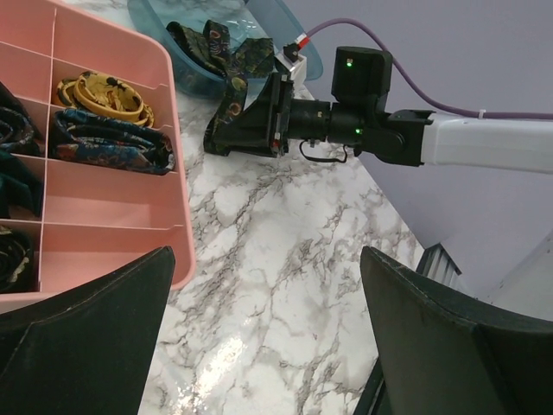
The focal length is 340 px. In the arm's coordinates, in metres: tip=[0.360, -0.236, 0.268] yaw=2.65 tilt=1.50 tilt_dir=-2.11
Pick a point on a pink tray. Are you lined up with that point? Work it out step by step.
Pink tray: at (106, 216)
Where the gripper would land, going straight down: (116, 354)
Offset right in the picture ≈ -0.048 m
Offset up in the picture ≈ 0.133 m
Picture right, in the arm's axes = (cos(yaw), sin(yaw)) = (cos(2.65), sin(2.65)) = (-0.882, 0.472)
Picture up, in the arm's axes = (-sin(yaw), cos(yaw)) = (-0.472, -0.882)
Move = offset right × picture right + offset up × picture up = -0.048 × (-0.882, 0.472) + 0.133 × (-0.472, -0.882) = (-0.020, -0.140) m
Target = tip + move = (0.360, -0.236) + (-0.020, -0.140) = (0.340, -0.376) m
Length of the move = √((-0.020)² + (-0.140)²) = 0.141 m
Lined up (within 0.02 m)? 0.141 ≥ 0.02, so no
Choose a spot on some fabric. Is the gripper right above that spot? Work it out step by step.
Fabric: at (72, 136)
Where the gripper would land, going straight down: (116, 354)
Offset right in the picture ≈ -0.101 m
Offset up in the picture ≈ 0.158 m
Picture right, in the arm's axes = (cos(yaw), sin(yaw)) = (cos(2.65), sin(2.65)) = (-0.882, 0.472)
Picture up, in the arm's axes = (-sin(yaw), cos(yaw)) = (-0.472, -0.882)
Move = offset right × picture right + offset up × picture up = -0.101 × (-0.882, 0.472) + 0.158 × (-0.472, -0.882) = (0.015, -0.187) m
Target = tip + move = (0.360, -0.236) + (0.015, -0.187) = (0.375, -0.423) m
Length of the move = √(0.015² + (-0.187)²) = 0.188 m
Lined up (within 0.02 m)? 0.188 ≥ 0.02, so no
